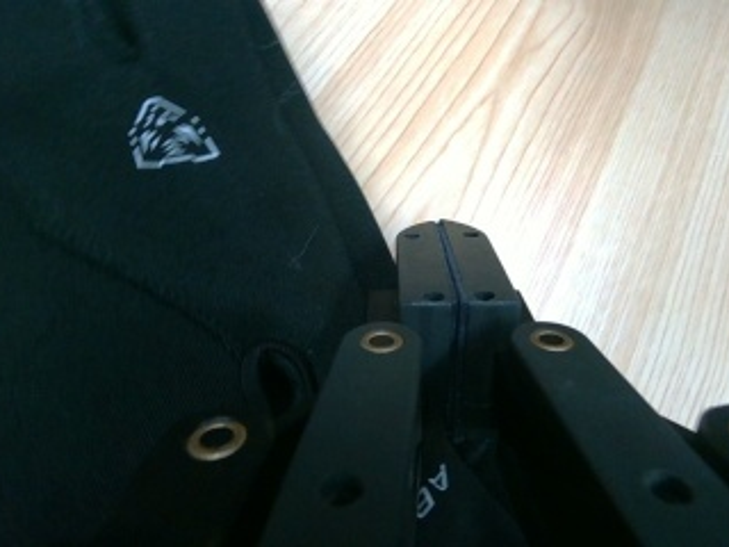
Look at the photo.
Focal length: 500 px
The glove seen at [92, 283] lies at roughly 90 mm from the camera.
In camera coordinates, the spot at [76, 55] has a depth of 100 mm.
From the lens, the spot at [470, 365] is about 85 mm away.
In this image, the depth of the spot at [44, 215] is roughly 90 mm.
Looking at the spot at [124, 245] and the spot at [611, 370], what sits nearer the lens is the spot at [611, 370].
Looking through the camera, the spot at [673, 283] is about 135 mm away.
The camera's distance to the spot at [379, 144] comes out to 128 mm.
